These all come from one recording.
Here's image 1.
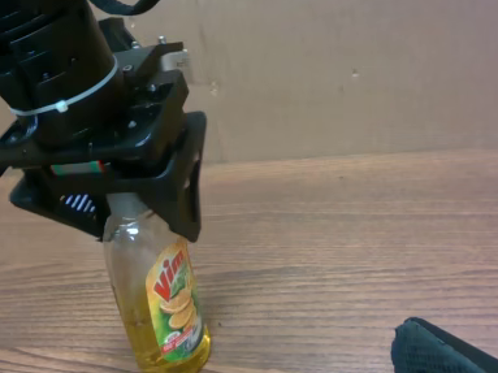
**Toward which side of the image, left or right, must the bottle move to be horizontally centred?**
right

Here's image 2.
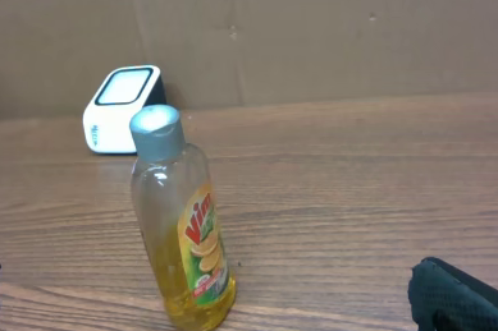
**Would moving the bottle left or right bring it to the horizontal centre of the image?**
right

